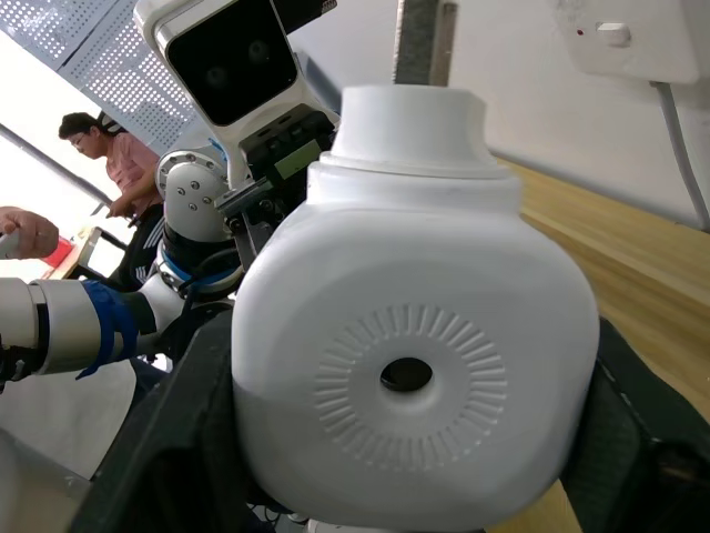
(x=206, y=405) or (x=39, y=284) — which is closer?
(x=206, y=405)

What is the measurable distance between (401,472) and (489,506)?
0.055 feet

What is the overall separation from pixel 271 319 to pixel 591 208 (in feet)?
1.586

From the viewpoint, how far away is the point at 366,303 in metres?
0.063

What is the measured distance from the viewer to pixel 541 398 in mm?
66

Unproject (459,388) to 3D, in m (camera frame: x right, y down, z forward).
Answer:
(0.017, 0.020, 0.068)

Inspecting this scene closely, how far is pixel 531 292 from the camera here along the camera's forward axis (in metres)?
0.062

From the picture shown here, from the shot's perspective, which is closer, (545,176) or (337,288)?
(337,288)

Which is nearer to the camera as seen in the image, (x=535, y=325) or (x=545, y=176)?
(x=535, y=325)

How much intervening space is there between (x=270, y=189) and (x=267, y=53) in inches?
1.97

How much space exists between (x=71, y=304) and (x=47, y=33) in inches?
41.64

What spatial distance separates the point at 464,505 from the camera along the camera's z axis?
0.234ft

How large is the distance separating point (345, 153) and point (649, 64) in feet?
0.864

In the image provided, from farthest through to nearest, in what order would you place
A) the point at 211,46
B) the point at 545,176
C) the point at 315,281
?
the point at 545,176, the point at 211,46, the point at 315,281

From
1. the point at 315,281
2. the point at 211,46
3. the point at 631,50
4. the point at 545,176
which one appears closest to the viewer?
the point at 315,281

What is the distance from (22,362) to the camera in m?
0.281

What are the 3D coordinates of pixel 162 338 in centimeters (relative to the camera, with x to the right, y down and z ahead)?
(-15.3, 6.0, 34.7)

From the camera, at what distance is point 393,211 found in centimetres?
6.3

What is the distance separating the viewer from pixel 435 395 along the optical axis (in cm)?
6.9

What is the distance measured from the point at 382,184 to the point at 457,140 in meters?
0.014

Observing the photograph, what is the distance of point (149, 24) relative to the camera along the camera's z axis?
0.469ft

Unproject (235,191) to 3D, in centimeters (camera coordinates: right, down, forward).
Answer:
(-5.0, -3.0, 18.2)

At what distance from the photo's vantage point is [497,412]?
0.222 feet
